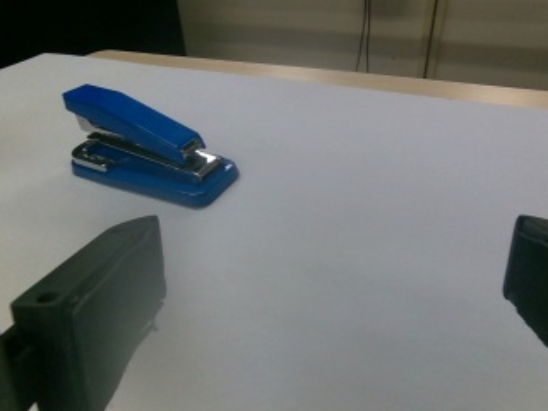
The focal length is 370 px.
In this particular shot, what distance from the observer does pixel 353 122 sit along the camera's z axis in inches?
12.85

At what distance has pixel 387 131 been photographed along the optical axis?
1.010 ft

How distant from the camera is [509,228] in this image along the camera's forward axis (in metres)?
0.206

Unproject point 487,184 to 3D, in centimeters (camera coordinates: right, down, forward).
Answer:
(14.3, -1.4, 23.9)

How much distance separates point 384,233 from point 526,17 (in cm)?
135.5

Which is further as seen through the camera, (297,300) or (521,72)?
(521,72)

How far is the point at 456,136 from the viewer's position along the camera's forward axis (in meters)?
0.290

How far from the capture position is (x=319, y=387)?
150 millimetres

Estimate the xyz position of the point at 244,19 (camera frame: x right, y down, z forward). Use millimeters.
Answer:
(-118, -747, 1500)

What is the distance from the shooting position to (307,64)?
59.04 inches

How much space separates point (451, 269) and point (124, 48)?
1.192m

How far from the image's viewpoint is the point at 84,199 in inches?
10.79

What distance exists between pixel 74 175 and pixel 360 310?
0.244m

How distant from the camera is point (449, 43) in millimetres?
1277

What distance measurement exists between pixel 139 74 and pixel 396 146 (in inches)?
13.64

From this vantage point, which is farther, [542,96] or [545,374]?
[542,96]

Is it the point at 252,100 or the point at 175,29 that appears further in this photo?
the point at 175,29
